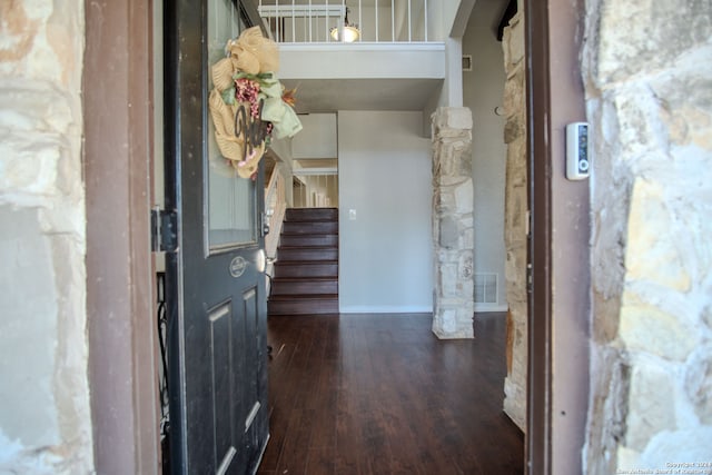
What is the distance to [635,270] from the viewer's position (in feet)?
2.30

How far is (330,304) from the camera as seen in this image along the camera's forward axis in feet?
14.5

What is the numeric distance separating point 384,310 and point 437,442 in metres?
2.73

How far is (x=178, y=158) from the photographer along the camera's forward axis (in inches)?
37.3

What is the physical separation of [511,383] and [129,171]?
1964 mm

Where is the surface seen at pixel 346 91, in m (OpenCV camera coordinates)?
(-0.10, -1.53, 3.68)

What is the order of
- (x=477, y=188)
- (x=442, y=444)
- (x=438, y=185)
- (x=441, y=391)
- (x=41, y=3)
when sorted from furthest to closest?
(x=477, y=188) > (x=438, y=185) > (x=441, y=391) > (x=442, y=444) > (x=41, y=3)

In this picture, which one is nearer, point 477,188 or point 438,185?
point 438,185

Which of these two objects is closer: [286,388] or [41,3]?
[41,3]

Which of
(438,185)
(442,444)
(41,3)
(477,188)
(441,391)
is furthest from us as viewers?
(477,188)

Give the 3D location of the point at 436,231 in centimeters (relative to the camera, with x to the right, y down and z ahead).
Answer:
(79, -5, 345)

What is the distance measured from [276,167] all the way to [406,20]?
2920mm

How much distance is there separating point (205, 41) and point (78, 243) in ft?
2.45

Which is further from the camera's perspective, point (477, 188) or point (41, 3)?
point (477, 188)

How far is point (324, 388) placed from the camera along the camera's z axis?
2.28 m

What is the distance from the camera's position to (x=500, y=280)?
4301 mm

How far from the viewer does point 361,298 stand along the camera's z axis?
444 centimetres

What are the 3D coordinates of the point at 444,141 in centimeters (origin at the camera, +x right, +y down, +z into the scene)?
(82, -88, 325)

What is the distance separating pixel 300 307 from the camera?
4.36 meters

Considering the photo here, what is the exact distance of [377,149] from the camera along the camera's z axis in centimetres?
444

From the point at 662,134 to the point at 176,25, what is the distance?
118cm

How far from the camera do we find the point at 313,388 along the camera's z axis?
2283mm

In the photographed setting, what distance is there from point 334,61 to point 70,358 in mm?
3202
